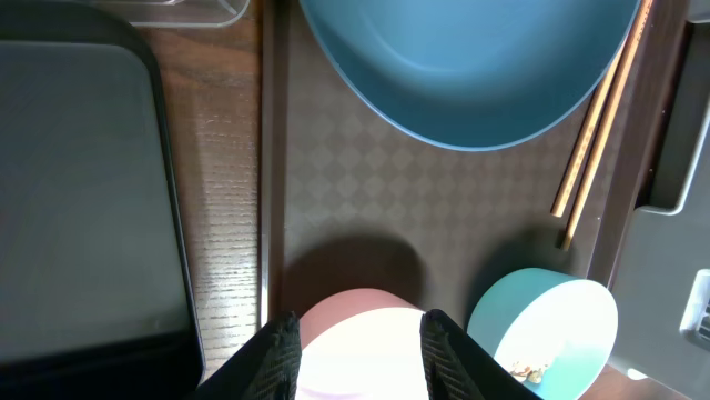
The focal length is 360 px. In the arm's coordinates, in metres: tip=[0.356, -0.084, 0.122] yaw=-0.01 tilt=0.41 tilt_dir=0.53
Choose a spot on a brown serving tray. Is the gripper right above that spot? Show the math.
Brown serving tray: pixel (401, 216)
Where the gripper would land: (279, 206)
Offset right in the picture ≈ 0.079 m
Offset up in the picture ≈ -0.012 m
Picture right, in the arm's axes = (cos(yaw), sin(yaw)) = (cos(-0.01), sin(-0.01)) = (1.000, -0.010)
Picture up, in the arm's axes = (-sin(yaw), cos(yaw)) = (0.010, 1.000)
Move = offset right * picture right + offset up * picture up = 0.079 * (1.000, -0.010) + (-0.012) * (0.010, 1.000) = (0.079, -0.013) m
New position = tip + move = (0.356, -0.084) + (0.079, -0.013) = (0.435, -0.097) m
Length of the move = sqrt(0.079^2 + (-0.013)^2) = 0.080 m
Lined up (within 0.02 m)? 0.080 >= 0.02, so no
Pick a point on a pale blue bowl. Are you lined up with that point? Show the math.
Pale blue bowl: pixel (556, 316)
Where the gripper would land: (279, 206)
Offset right in the picture ≈ 0.220 m
Offset up in the picture ≈ -0.108 m
Picture right, in the arm's axes = (cos(yaw), sin(yaw)) = (cos(-0.01), sin(-0.01)) = (1.000, -0.010)
Picture up, in the arm's axes = (-sin(yaw), cos(yaw)) = (0.010, 1.000)
Move = offset right * picture right + offset up * picture up = 0.220 * (1.000, -0.010) + (-0.108) * (0.010, 1.000) = (0.219, -0.110) m
New position = tip + move = (0.356, -0.084) + (0.219, -0.110) = (0.575, -0.194) m
Length of the move = sqrt(0.219^2 + (-0.110)^2) = 0.245 m
Lined up (within 0.02 m)? 0.245 >= 0.02, so no
